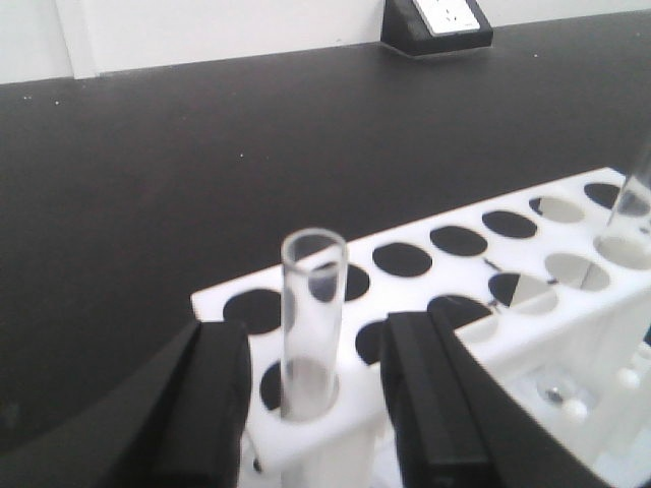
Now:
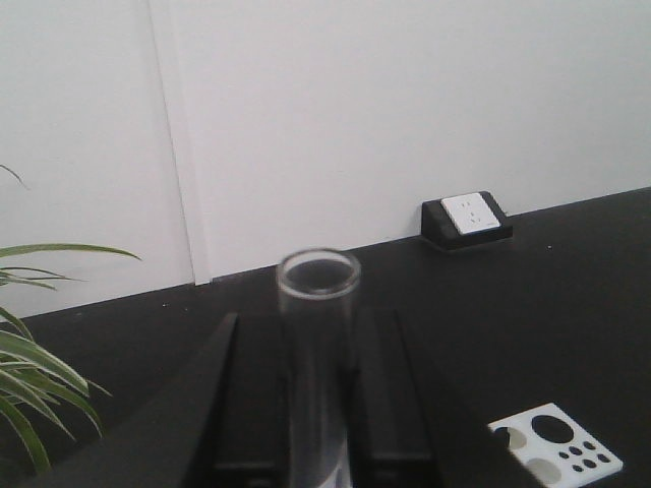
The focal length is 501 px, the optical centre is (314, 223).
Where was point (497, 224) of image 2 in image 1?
[476, 25]
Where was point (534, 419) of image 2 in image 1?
[580, 189]
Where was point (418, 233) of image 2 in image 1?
[377, 38]
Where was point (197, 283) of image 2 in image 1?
[78, 76]
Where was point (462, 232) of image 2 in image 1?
[434, 32]
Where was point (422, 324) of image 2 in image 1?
[384, 126]
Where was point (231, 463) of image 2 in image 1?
on the gripper
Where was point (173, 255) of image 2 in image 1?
[37, 32]
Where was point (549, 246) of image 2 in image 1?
[536, 55]
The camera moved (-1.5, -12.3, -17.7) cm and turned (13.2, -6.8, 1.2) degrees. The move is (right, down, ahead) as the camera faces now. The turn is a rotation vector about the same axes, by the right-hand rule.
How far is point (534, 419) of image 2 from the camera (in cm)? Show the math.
In image 1: (580, 189)
Lens distortion: small
Without the rotation = (580, 189) rotated by (-13.2, 6.8, -1.2) degrees = (666, 300)
Shift in x = 666 - 534 = 132 px
Pixels from centre = 666 - 314 = 352 px
Depth = (focal length · move right - pixels from centre · move ahead) / shift = (501 · (-1.5) - 352 · (-17.7)) / 132 = (-751.5 - (-6230.4)) / 132 = 5478.9 / 132 = 41.5 cm
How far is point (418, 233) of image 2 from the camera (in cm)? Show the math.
In image 1: (377, 38)
Lens distortion: small
Without the rotation = (377, 38) rotated by (-13.2, 6.8, -1.2) degrees = (431, 157)
Shift in y = 157 - 233 = -76 px
Pixels from centre = 157 - 223 = -66 px
Depth = (focal length · move down - pixels from centre · move ahead) / shift = (501 · (-12.3) - (-66) · (-17.7)) / (-76) = (-6162.3 - 1168.2) / (-76) = -7330.5 / (-76) = 96.5 cm
